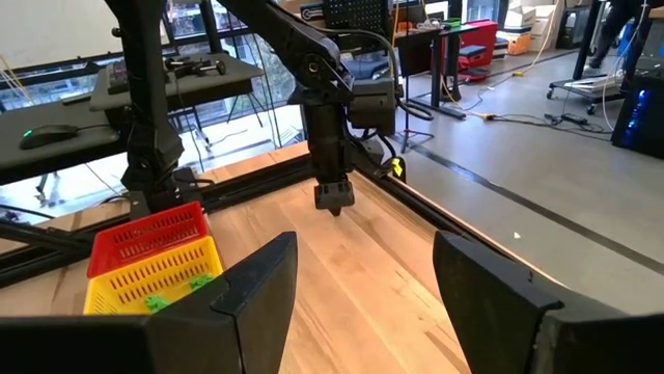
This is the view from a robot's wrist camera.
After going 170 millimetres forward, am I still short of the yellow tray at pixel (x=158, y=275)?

yes

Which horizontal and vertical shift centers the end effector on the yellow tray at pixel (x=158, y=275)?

256 millimetres to the left, then 217 millimetres down

